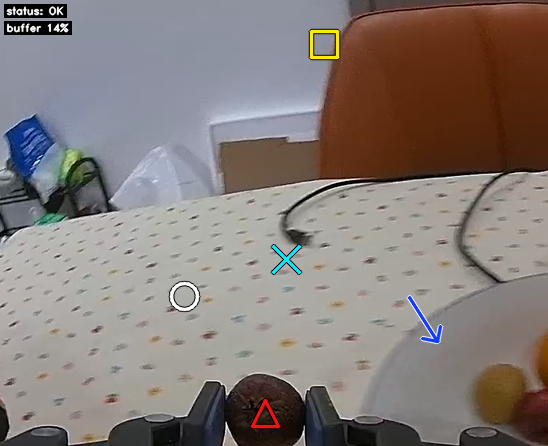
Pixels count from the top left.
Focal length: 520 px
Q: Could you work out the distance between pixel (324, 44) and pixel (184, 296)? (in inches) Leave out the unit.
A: 55
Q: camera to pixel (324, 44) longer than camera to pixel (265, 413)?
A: Yes.
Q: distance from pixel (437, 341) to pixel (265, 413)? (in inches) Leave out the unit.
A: 5
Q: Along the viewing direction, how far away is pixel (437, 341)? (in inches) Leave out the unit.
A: 9
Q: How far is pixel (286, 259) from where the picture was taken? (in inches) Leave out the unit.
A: 15
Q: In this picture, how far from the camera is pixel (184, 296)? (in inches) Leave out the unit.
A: 15
